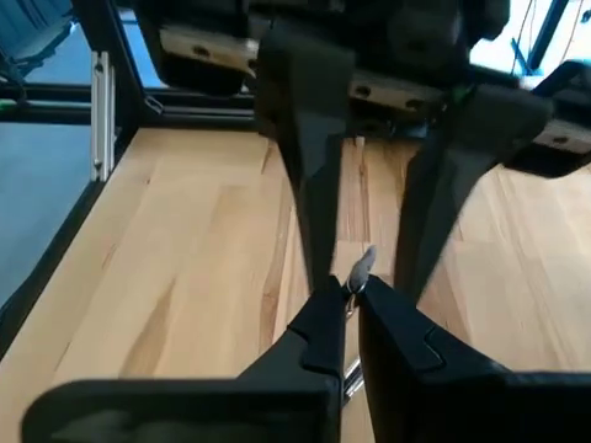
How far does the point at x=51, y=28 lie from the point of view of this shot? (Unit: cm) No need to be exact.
270 centimeters.
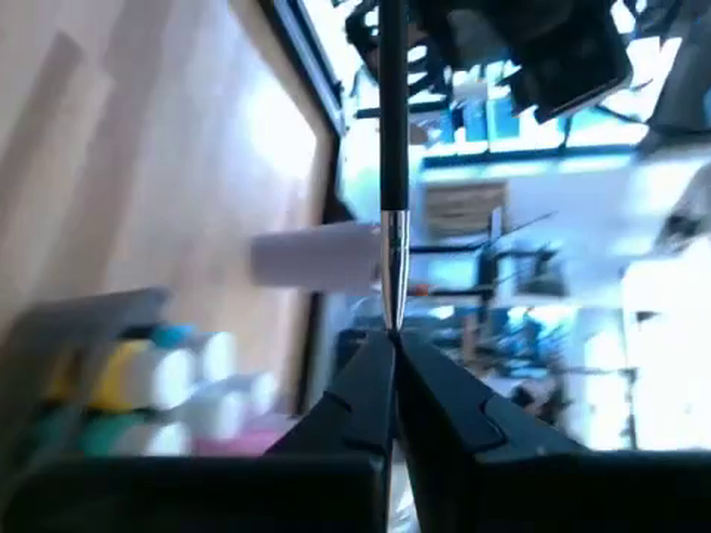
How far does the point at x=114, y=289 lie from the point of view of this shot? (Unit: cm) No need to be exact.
32 centimeters.
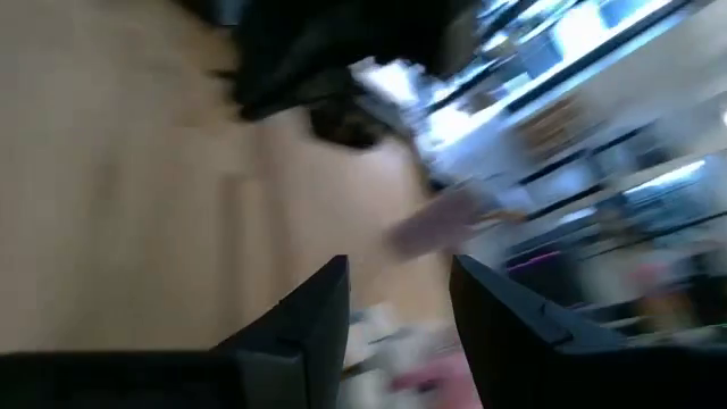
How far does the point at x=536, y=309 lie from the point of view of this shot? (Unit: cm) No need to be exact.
7 centimeters.
